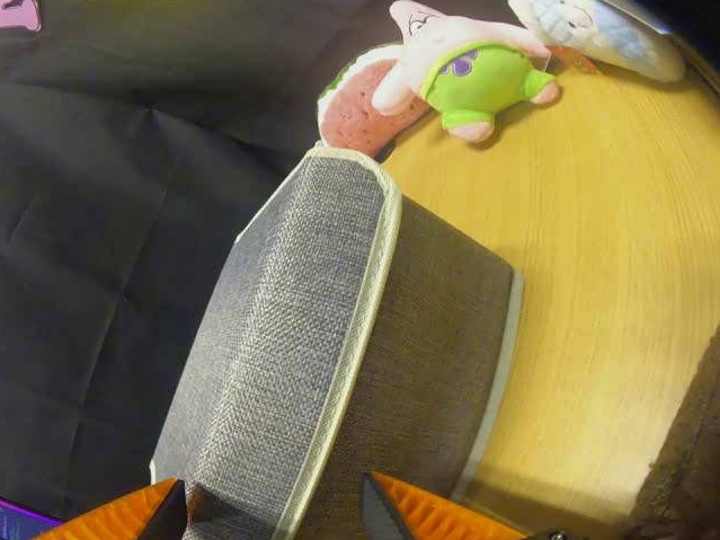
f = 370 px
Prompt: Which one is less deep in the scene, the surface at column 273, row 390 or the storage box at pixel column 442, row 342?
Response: the surface at column 273, row 390

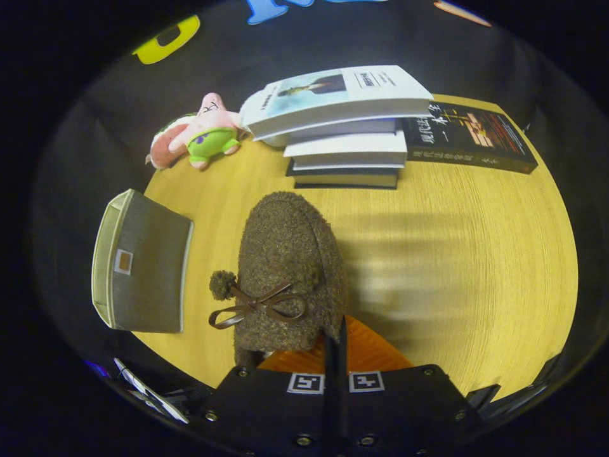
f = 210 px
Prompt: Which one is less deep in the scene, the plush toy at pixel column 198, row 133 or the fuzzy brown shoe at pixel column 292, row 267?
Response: the fuzzy brown shoe

